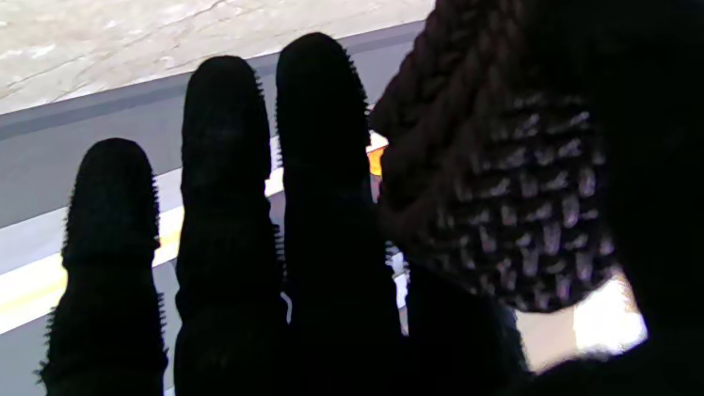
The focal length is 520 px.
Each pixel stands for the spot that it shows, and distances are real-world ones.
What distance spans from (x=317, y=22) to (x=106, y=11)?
0.233 m

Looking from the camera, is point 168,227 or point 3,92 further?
point 168,227

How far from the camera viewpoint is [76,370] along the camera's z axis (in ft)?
0.312

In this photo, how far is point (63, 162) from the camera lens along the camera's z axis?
39.7 centimetres

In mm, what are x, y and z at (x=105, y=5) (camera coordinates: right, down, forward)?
(-138, -108, 272)

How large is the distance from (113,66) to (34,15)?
0.122 meters

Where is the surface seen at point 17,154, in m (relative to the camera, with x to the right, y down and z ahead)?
(-0.258, -0.033, 0.383)

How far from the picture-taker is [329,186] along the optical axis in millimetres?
109

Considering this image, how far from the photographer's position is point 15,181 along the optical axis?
0.376 metres

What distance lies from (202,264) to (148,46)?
1.032ft

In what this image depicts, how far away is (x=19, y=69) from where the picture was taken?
1.015 feet

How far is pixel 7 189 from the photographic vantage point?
1.219ft

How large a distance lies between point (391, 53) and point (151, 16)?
36.3cm

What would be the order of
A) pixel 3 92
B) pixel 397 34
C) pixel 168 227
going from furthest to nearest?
1. pixel 397 34
2. pixel 168 227
3. pixel 3 92

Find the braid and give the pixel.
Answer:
(491, 114)

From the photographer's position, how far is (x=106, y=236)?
0.104 m

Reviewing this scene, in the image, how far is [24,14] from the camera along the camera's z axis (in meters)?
0.247

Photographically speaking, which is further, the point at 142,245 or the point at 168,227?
the point at 168,227
